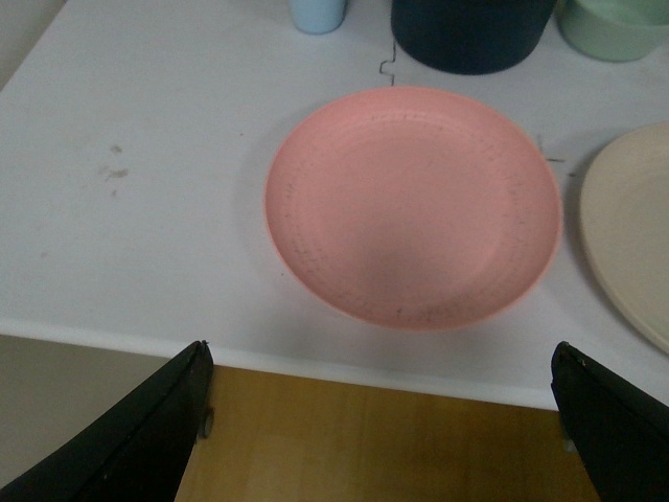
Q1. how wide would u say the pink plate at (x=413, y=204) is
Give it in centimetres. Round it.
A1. Somewhere near 22 cm.

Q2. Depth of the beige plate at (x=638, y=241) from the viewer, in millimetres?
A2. The camera is 316 mm from the beige plate at (x=638, y=241).

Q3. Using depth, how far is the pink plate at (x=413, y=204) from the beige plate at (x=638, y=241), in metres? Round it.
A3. About 0.17 m.

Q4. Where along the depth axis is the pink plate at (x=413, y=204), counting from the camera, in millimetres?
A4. The camera is 346 mm from the pink plate at (x=413, y=204).

